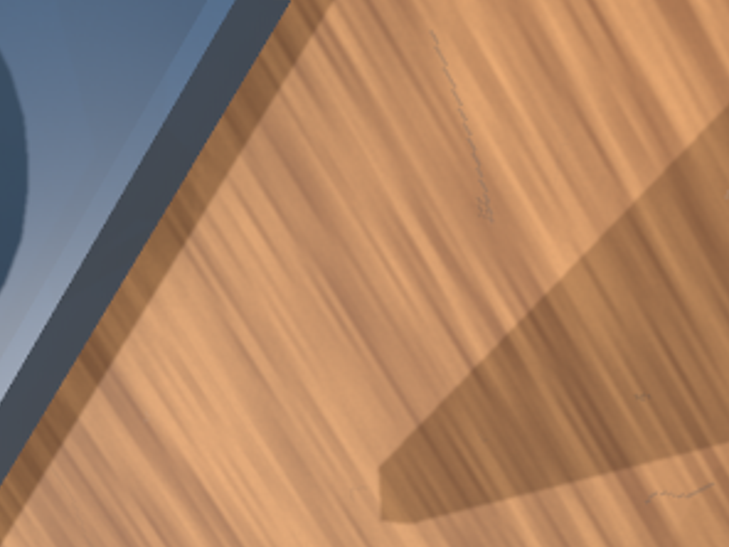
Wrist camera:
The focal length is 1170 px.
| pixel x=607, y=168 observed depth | 13cm |
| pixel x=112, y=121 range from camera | 14cm |
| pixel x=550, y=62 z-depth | 13cm |
